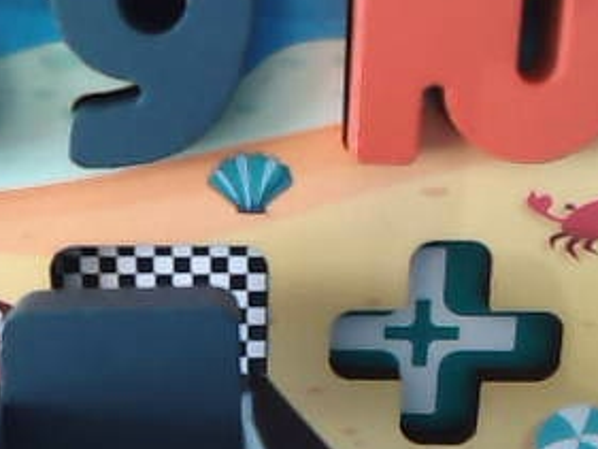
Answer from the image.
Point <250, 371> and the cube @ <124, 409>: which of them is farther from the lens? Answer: It's point <250, 371>.
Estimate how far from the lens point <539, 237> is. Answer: I'd estimate 15.0 cm.
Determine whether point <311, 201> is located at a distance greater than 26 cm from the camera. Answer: No.
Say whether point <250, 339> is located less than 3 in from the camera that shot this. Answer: No.
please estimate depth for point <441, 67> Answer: That's 13.3 cm.
